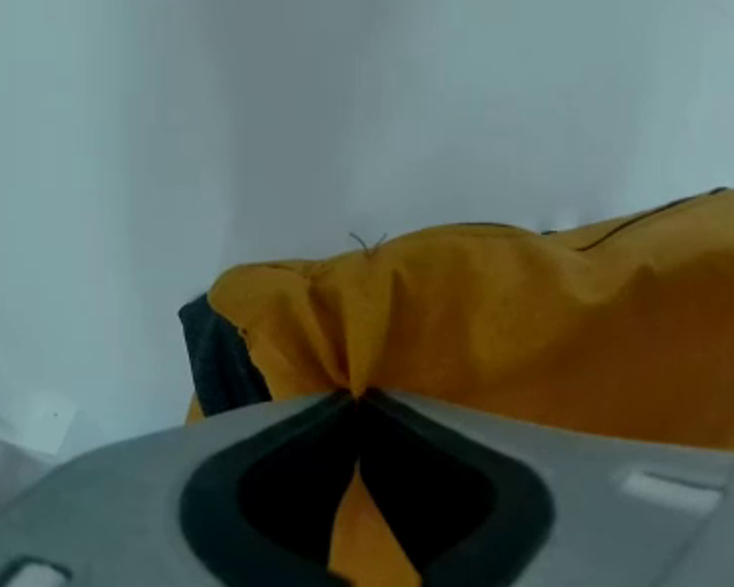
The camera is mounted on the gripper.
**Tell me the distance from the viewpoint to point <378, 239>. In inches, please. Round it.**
11 in.

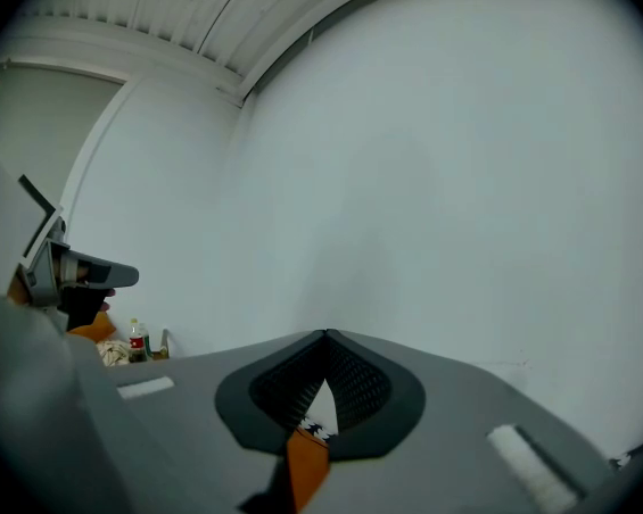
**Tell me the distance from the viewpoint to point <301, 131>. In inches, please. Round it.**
24 in.

